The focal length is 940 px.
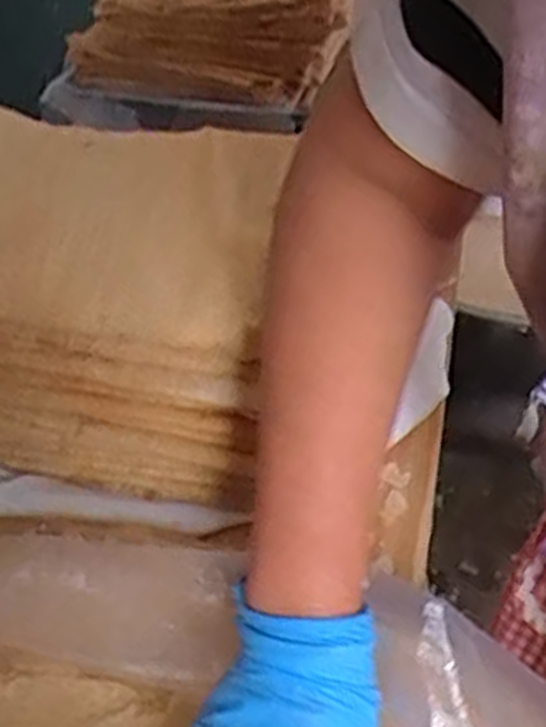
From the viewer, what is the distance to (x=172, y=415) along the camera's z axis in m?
0.545

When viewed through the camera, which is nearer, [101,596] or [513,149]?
[513,149]

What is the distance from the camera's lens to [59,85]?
0.793m

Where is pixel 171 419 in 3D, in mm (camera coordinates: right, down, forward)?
(-59, 33, 546)

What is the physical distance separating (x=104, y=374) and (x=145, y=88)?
1.082 feet

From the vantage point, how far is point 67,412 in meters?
0.547

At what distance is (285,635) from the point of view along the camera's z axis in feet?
1.369

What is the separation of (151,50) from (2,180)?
235 millimetres

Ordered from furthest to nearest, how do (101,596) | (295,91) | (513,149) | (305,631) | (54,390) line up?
(295,91), (54,390), (101,596), (305,631), (513,149)

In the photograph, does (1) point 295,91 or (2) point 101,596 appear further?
(1) point 295,91

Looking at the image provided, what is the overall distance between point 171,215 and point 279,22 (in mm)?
247

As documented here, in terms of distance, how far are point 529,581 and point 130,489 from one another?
24.9cm

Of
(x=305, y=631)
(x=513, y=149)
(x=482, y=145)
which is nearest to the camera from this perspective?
(x=513, y=149)

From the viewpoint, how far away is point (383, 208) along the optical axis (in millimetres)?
414

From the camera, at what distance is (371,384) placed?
17.02 inches

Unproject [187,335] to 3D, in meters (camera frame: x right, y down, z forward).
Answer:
(-0.046, -0.015, 0.512)

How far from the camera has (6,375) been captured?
1.780ft

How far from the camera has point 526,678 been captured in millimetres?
400

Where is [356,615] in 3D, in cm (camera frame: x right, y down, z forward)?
(3.9, 11.5, 42.2)

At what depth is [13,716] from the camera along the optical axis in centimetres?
49.2

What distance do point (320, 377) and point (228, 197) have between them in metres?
0.200
